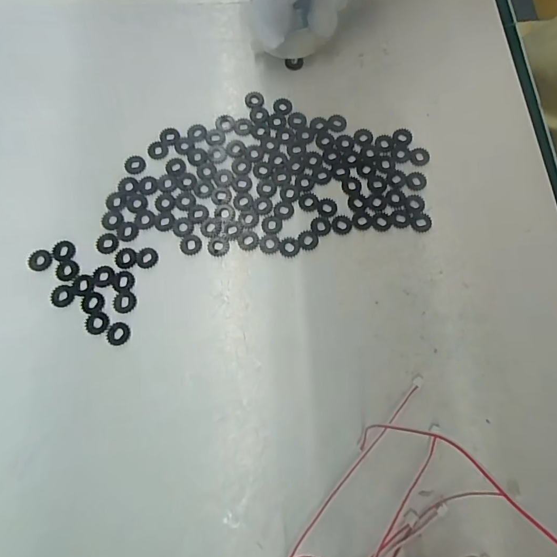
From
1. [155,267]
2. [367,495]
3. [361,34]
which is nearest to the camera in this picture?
[367,495]

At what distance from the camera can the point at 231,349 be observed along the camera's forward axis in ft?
0.640

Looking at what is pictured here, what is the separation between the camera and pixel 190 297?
0.201m

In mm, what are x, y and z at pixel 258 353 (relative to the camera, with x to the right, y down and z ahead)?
(-9, 34, 195)

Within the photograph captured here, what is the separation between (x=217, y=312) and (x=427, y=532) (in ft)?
0.424

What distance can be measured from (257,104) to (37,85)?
0.414 feet

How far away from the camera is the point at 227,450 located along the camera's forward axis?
18.8 cm

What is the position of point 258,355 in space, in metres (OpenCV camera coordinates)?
(-0.009, 0.035, 0.194)

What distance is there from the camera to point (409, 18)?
230 millimetres

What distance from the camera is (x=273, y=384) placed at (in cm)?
19.2

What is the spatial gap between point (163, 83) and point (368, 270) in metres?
0.159

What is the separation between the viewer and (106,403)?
193 mm

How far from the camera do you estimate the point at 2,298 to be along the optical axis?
0.662ft

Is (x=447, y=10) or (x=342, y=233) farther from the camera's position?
(x=447, y=10)

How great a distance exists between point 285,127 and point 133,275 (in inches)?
4.44

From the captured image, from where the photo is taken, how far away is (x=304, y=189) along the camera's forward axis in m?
0.209

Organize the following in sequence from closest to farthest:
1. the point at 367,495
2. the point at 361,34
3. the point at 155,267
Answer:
the point at 367,495, the point at 155,267, the point at 361,34

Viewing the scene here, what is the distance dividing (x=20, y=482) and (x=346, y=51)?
272mm

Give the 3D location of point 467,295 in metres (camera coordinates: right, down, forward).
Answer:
(0.094, 0.008, 0.194)

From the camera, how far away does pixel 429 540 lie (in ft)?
0.579

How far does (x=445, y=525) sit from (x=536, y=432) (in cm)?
5.8

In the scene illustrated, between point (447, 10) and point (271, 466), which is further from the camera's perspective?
point (447, 10)
